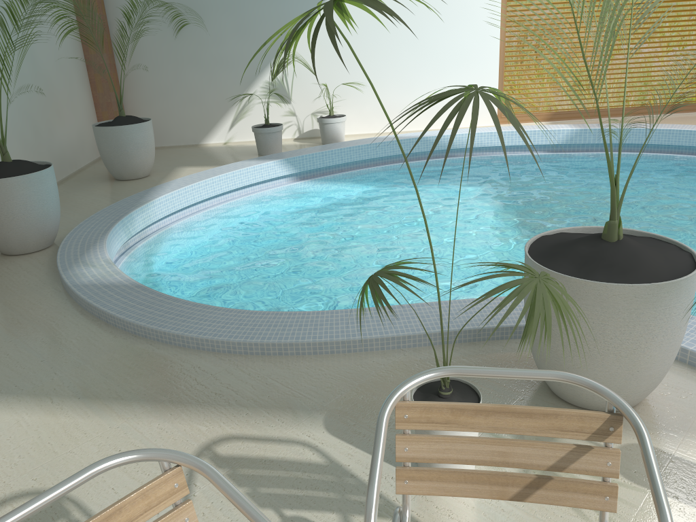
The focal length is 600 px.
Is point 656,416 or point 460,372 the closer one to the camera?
point 460,372

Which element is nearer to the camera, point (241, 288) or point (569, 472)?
point (569, 472)

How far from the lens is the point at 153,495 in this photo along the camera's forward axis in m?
1.31

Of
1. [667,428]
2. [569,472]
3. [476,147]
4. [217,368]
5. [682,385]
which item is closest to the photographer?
[569,472]

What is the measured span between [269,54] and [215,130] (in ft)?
4.43

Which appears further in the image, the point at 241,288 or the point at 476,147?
the point at 476,147

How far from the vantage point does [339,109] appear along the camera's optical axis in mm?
8782

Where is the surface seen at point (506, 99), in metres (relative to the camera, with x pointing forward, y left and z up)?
(1.74, -0.46, 0.47)

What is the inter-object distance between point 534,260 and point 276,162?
5.16m

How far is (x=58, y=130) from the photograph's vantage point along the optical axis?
7.16 meters

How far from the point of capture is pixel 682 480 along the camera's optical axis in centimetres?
214

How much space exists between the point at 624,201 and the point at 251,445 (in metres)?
4.99

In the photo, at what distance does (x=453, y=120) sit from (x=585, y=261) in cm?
690

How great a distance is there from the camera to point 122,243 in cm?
526

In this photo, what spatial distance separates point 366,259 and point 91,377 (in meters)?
2.52

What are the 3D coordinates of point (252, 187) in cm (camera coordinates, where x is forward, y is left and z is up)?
(721, 114, 87)

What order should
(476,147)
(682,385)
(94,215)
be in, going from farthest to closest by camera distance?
1. (476,147)
2. (94,215)
3. (682,385)

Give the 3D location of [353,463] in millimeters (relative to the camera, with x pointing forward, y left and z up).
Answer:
(2318, -20, -778)

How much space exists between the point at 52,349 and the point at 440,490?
2.56 meters

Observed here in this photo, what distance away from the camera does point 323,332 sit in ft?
10.3

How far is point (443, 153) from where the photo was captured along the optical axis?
8.38 metres

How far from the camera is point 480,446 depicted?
1.52 meters

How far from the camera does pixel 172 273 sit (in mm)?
4938
